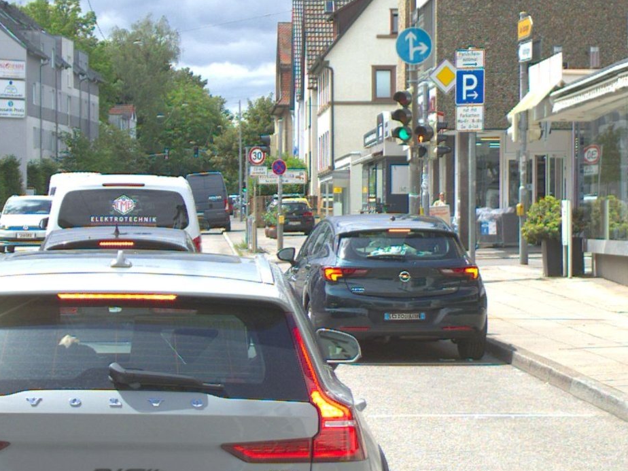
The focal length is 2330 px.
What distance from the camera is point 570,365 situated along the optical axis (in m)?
21.6

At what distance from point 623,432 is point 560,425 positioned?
2.42 ft

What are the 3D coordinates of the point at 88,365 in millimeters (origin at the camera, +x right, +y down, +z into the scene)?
(-895, 513, 9228)

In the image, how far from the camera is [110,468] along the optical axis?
23.8 ft

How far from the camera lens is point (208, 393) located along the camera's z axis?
8.93 m

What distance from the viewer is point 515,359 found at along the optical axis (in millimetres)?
23781

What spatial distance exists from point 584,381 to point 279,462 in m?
13.0

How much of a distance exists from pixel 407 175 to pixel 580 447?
55.9 metres

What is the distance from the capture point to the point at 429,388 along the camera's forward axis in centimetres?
2057

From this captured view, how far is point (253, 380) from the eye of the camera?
8.95 m

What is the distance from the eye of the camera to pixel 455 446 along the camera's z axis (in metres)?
16.1

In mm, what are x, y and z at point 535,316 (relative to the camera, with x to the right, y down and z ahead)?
(2712, 982, 28652)

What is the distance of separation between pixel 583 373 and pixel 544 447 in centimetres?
454

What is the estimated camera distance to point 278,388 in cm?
727

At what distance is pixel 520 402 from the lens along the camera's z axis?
19.5 meters

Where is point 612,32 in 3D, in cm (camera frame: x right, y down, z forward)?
(699, -471, 5507)

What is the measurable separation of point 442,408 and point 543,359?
12.2 ft
